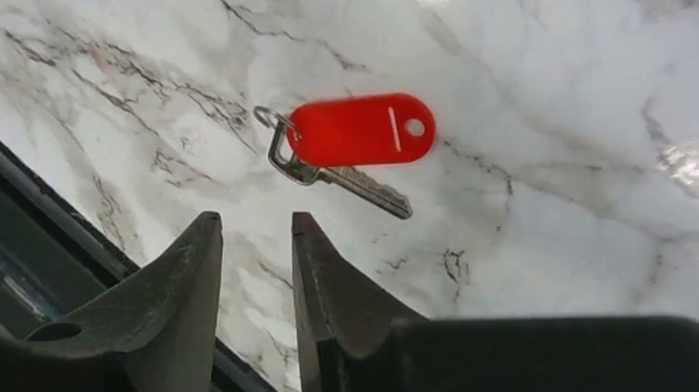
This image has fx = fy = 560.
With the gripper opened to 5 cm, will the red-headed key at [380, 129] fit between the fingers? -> yep
